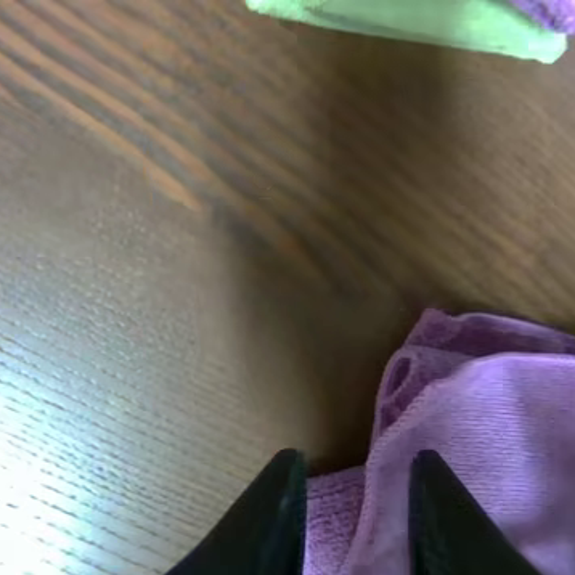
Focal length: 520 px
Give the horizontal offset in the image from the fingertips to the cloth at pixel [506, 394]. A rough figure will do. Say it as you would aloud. six centimetres right
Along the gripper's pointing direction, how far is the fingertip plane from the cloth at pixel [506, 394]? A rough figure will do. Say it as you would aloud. ten centimetres
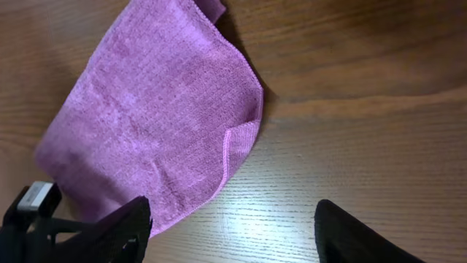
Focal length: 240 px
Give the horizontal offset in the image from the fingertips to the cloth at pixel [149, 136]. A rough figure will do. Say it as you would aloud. nine centimetres left
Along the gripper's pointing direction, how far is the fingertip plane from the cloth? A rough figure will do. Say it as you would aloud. seventeen centimetres
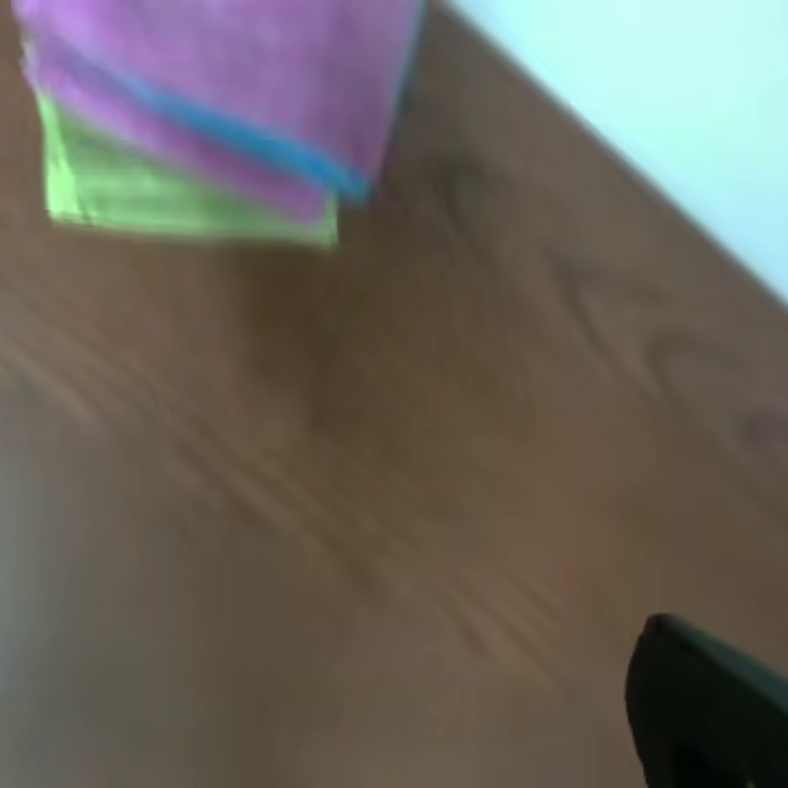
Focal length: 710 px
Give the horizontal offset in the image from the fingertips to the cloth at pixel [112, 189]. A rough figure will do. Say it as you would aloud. nine centimetres left
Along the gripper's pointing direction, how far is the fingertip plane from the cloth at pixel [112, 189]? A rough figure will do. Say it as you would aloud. twenty-seven centimetres
